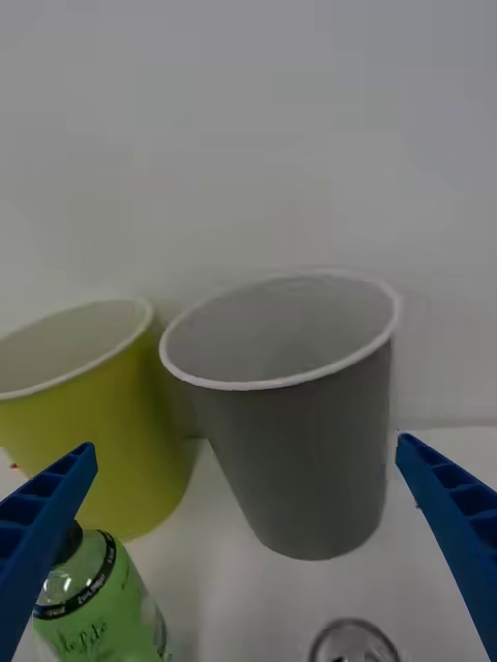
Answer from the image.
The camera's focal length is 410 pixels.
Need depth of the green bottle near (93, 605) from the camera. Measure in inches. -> It's about 9.2 in away.
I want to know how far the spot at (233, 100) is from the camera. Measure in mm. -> Maybe 362 mm.
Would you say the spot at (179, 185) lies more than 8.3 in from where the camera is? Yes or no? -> yes
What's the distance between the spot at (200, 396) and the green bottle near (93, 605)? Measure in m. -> Around 0.142 m, point to point.
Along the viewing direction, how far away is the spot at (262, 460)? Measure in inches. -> Close to 12.7 in.
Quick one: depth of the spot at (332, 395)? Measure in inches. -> I'd estimate 11.2 in.
